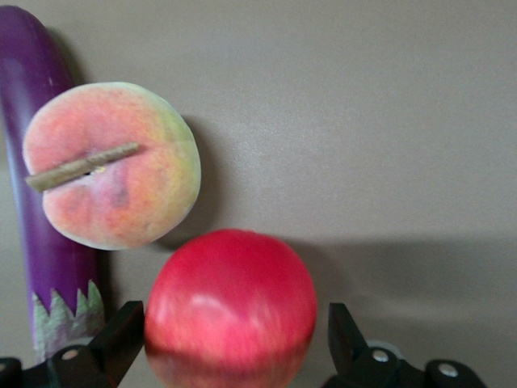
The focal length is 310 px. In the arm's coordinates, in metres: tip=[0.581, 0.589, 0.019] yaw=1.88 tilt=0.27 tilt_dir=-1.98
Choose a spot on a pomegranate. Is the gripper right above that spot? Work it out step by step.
Pomegranate: pixel (229, 304)
Spot straight below the gripper: (239, 309)
Gap right in the picture ≈ 0.008 m, after correcting for the viewing angle (in raw pixels, the point is left of the landing spot)
Gap up in the picture ≈ 0.015 m
Picture right, in the arm's axes = (cos(yaw), sin(yaw)) = (cos(1.88), sin(1.88)) = (-0.304, 0.953)
Picture up, in the arm's axes = (-sin(yaw), cos(yaw)) = (-0.953, -0.304)
Move = gap right · picture right + gap up · picture up = 0.008 · (-0.304, 0.953) + 0.015 · (-0.953, -0.304) = (-0.017, 0.003) m
Target = tip + move = (0.581, 0.589) + (-0.017, 0.003) = (0.564, 0.592) m
Length of the move = √((-0.017)² + 0.003²) = 0.017 m
Lined up (within 0.02 m)? 0.017 < 0.02, so yes
